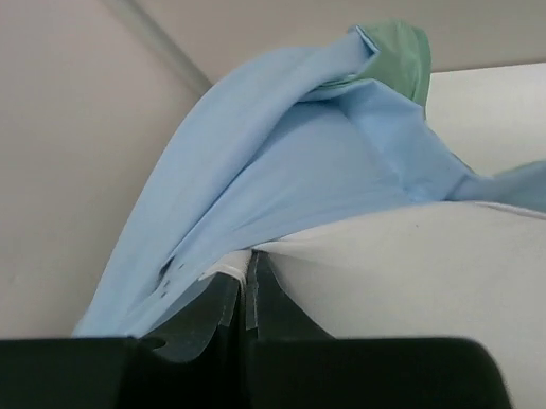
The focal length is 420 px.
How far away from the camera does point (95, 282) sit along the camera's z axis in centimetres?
73.2

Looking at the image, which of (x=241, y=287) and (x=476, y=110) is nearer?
(x=241, y=287)

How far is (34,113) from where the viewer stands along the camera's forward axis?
63.2cm

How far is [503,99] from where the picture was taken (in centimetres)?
36.7

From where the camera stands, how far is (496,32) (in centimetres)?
37.0

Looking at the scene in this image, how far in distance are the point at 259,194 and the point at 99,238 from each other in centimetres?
63.4

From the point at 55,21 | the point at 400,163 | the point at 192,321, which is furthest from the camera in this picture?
the point at 55,21

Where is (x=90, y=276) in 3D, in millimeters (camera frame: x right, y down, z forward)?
(-319, 125, 723)

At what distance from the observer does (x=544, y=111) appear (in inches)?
13.24

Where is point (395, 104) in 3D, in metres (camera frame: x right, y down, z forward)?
(0.057, -0.047, 0.196)

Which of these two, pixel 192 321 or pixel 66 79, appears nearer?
pixel 192 321

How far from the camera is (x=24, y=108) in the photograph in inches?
24.52

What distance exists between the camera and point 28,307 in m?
0.664

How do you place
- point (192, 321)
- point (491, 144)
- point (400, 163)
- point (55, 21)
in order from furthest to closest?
point (55, 21) > point (491, 144) > point (400, 163) > point (192, 321)

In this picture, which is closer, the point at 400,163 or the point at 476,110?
the point at 400,163

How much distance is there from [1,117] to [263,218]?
60.8 centimetres

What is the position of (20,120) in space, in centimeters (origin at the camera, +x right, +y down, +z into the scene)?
(-38.1, -12.7, 62.1)

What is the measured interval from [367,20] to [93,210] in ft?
1.740

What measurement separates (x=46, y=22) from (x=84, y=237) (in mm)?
344

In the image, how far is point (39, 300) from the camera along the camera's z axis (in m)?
0.674

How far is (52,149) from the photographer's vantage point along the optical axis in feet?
2.153

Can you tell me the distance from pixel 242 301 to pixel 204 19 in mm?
579

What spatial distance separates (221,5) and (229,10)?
0.53 inches
